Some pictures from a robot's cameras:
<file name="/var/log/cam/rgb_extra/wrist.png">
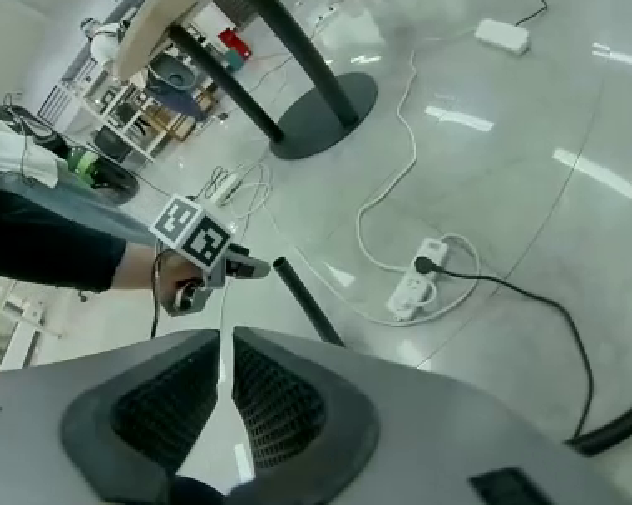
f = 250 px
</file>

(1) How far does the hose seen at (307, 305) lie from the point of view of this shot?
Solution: 0.575 metres
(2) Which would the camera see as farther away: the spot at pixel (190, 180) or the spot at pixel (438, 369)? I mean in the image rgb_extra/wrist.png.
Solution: the spot at pixel (190, 180)
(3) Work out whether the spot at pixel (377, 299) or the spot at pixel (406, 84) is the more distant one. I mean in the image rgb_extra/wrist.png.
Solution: the spot at pixel (406, 84)
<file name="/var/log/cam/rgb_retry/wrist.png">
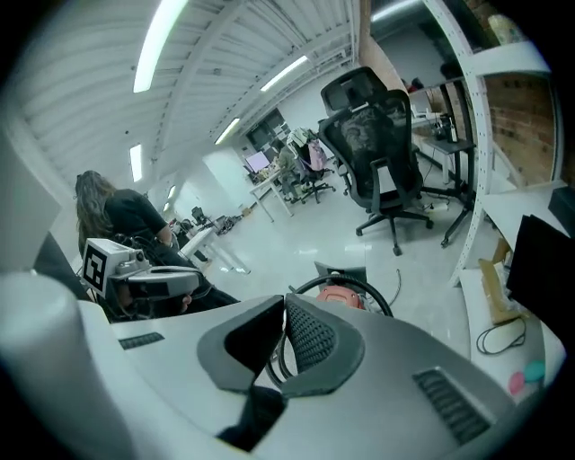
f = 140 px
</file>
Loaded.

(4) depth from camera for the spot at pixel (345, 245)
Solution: 1.258 metres
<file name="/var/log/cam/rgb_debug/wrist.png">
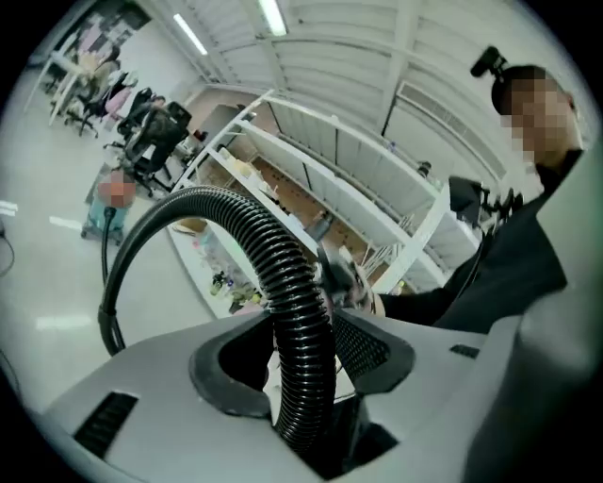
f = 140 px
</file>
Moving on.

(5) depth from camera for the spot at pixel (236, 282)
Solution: 1.131 metres
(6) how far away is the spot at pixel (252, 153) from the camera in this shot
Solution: 1.884 metres
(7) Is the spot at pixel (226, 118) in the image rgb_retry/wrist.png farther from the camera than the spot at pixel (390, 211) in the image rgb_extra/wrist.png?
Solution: yep
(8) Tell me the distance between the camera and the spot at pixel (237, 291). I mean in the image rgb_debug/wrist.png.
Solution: 1.085 metres
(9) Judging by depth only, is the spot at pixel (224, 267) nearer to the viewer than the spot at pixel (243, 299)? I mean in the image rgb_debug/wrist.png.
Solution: nope
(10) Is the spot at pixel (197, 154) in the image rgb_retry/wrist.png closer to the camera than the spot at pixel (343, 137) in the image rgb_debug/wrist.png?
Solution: nope
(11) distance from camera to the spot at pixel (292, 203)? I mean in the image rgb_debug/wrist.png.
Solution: 1.681 metres
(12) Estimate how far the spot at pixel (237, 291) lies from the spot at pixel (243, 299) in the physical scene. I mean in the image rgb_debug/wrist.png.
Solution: 0.088 metres
